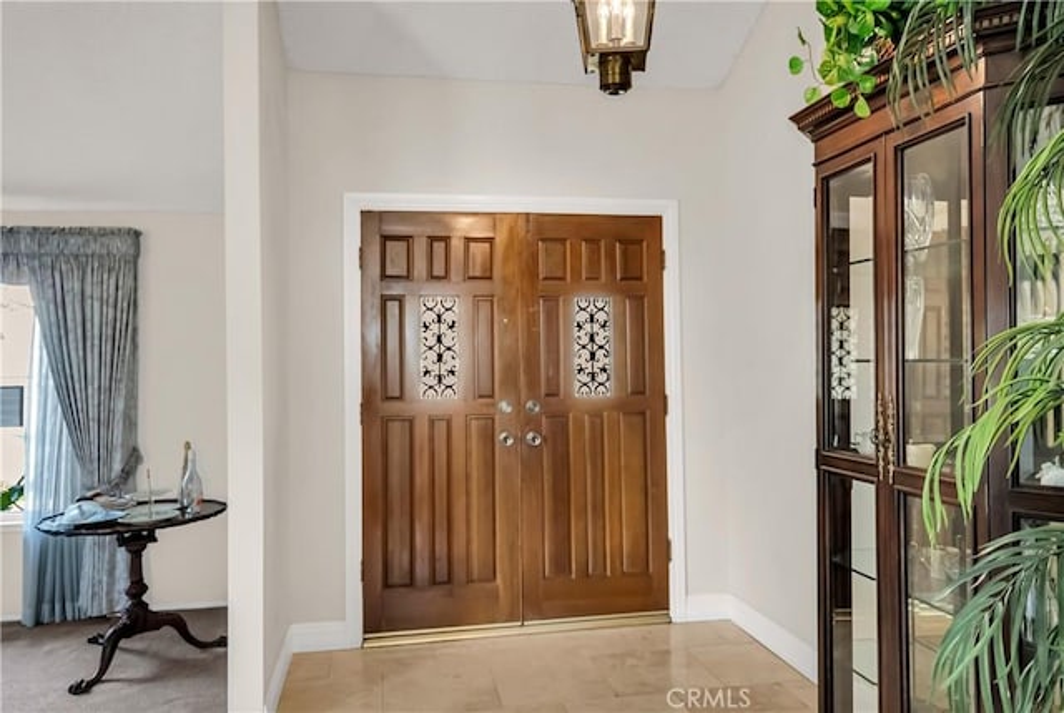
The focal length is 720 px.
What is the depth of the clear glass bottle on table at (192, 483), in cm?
316.8
